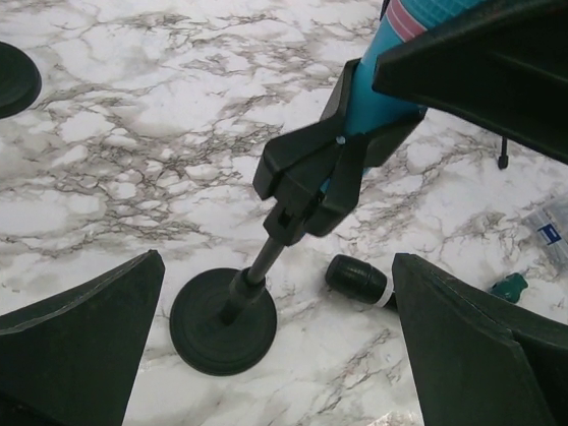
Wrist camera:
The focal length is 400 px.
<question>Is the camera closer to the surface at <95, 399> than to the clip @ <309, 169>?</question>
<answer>Yes.</answer>
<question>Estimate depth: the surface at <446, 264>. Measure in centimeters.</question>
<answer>Roughly 52.5 centimeters.</answer>
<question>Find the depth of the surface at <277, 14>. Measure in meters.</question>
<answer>Roughly 0.657 meters.</answer>
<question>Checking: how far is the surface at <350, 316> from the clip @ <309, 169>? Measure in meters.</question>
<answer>Roughly 0.345 meters.</answer>
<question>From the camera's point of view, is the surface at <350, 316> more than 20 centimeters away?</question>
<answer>Yes.</answer>
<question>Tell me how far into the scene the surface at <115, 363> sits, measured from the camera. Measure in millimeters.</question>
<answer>Roughly 112 millimeters.</answer>
